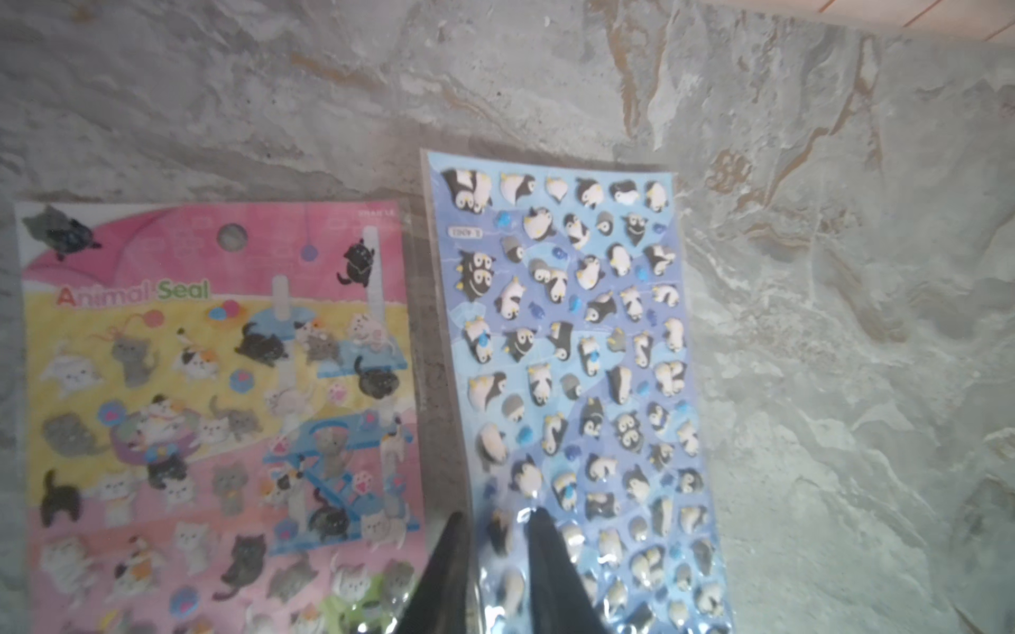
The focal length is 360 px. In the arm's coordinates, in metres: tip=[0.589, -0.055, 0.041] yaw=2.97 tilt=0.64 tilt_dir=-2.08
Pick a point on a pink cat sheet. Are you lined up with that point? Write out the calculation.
Pink cat sheet: pixel (220, 411)
Where the gripper would land if it went straight down: (492, 513)
Error right in the image ≈ -0.075 m
Error up in the image ≈ 0.028 m
Image right, in the arm's axes = (cos(yaw), sin(yaw)) = (cos(2.97), sin(2.97)) = (-0.985, 0.171)
Image up, in the arm's axes = (-sin(yaw), cos(yaw)) = (-0.171, -0.985)
Move = error right · image right + error up · image up = -0.075 · (-0.985, 0.171) + 0.028 · (-0.171, -0.985) = (0.069, -0.040) m
Target = tip + move = (0.589, -0.055) + (0.069, -0.040) = (0.658, -0.095) m
Distance to move = √(0.069² + (-0.040)²) = 0.080 m
Lined up (within 0.02 m)? 0.080 ≥ 0.02, so no
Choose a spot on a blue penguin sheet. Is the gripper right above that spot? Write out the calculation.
Blue penguin sheet: pixel (577, 357)
Where the gripper would land if it went straight down: (492, 513)
Error right in the image ≈ 0.030 m
Error up in the image ≈ 0.042 m
Image right, in the arm's axes = (cos(yaw), sin(yaw)) = (cos(2.97), sin(2.97)) = (-0.985, 0.171)
Image up, in the arm's axes = (-sin(yaw), cos(yaw)) = (-0.171, -0.985)
Move = error right · image right + error up · image up = 0.030 · (-0.985, 0.171) + 0.042 · (-0.171, -0.985) = (-0.037, -0.036) m
Target = tip + move = (0.589, -0.055) + (-0.037, -0.036) = (0.552, -0.091) m
Distance to move = √((-0.037)² + (-0.036)²) = 0.052 m
Lined up (within 0.02 m)? 0.052 ≥ 0.02, so no
